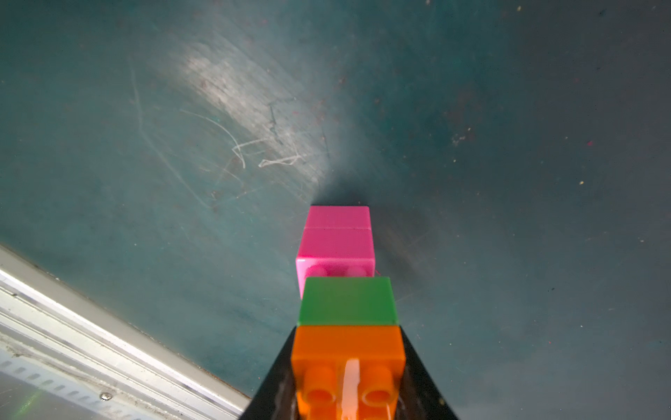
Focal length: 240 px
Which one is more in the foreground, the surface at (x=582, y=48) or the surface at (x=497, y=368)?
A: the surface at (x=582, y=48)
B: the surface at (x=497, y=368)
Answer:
A: the surface at (x=582, y=48)
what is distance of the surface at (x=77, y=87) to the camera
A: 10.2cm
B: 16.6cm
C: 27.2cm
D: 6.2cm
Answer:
A: 10.2cm
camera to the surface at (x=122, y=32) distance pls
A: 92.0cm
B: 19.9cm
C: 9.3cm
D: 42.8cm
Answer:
C: 9.3cm
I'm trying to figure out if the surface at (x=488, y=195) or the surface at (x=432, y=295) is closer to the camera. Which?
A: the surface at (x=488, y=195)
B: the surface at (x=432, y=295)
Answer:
A: the surface at (x=488, y=195)
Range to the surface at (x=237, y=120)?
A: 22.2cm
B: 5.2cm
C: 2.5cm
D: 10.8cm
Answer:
D: 10.8cm
